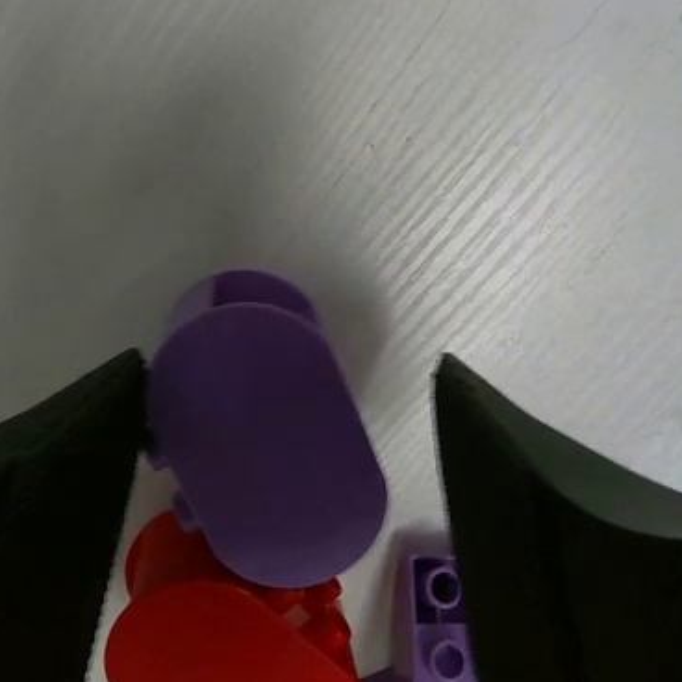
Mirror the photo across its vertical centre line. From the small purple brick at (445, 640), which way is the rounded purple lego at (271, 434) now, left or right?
Right

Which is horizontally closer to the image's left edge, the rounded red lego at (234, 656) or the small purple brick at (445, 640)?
The rounded red lego

